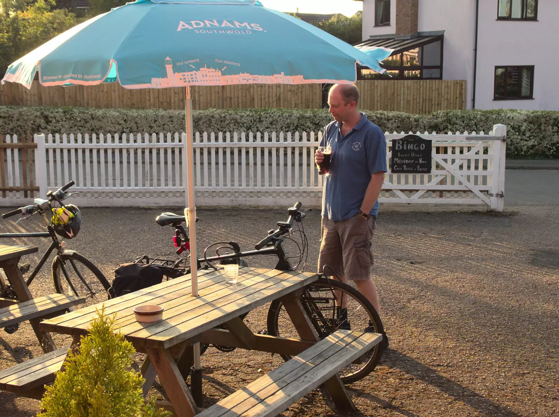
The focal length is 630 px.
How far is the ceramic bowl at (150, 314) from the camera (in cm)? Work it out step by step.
Endpoints: (133, 311), (163, 311)
Real span ~ 15.7 cm
Apparent span = 163 - 133 = 30 px
Depth = focal length * real span / apparent span = 630 * 15.7 / 30 = 329.7 cm
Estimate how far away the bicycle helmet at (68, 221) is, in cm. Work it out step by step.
Endpoints: (68, 204), (68, 238)
Real span ~ 28.9 cm
Apparent span = 238 - 204 = 34 px
Depth = focal length * real span / apparent span = 630 * 28.9 / 34 = 535.5 cm
